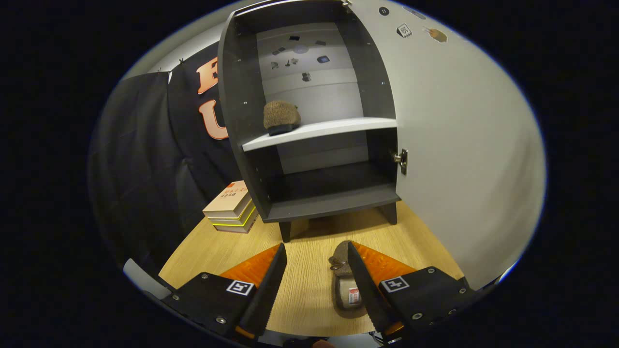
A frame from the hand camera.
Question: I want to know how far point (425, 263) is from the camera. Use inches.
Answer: Estimated at 9.2 in.

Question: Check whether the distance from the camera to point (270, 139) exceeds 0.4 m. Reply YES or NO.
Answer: NO.

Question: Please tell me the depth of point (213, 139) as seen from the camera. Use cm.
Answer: It's about 72.8 cm away.

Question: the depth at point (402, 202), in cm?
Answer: Maybe 44.8 cm.

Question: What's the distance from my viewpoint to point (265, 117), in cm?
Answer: It's about 28.9 cm away.

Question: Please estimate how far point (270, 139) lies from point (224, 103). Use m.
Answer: Approximately 0.124 m.

